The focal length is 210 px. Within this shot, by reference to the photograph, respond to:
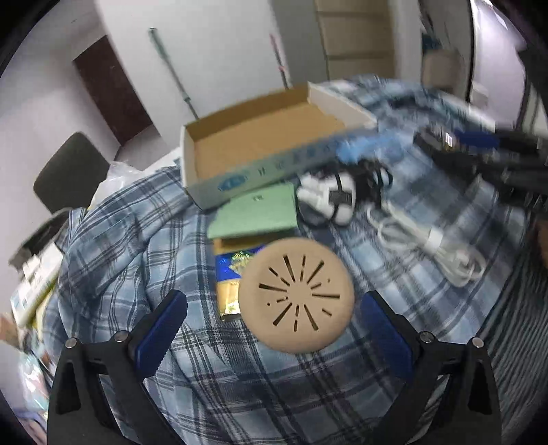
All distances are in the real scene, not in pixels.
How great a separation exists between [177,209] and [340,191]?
0.18 meters

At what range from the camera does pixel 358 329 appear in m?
0.13

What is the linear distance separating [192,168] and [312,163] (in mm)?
156

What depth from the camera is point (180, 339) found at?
151mm

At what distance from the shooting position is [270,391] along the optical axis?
11.4cm

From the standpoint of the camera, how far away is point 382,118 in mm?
280

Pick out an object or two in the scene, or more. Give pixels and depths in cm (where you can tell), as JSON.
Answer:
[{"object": "green card sleeve", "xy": [255, 214], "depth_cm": 17.3}, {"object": "blue-and-gold packet", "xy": [229, 274], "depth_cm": 16.0}, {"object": "white cable", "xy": [428, 246]}, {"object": "black strap", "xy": [342, 198], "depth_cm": 17.0}]

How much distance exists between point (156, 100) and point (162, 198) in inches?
45.61

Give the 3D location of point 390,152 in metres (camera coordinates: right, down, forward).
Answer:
(0.132, -0.089, 0.200)

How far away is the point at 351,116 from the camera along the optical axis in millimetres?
256

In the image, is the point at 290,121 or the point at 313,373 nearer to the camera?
the point at 313,373

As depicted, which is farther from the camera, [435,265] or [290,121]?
[290,121]

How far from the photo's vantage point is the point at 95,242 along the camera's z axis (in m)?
0.18

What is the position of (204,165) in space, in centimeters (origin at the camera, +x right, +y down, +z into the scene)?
(-9.9, -9.5, 28.3)

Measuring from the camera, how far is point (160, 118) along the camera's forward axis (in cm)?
103.1

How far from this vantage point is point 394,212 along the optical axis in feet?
0.48

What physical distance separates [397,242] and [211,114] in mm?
330

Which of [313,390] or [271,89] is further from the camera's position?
[271,89]
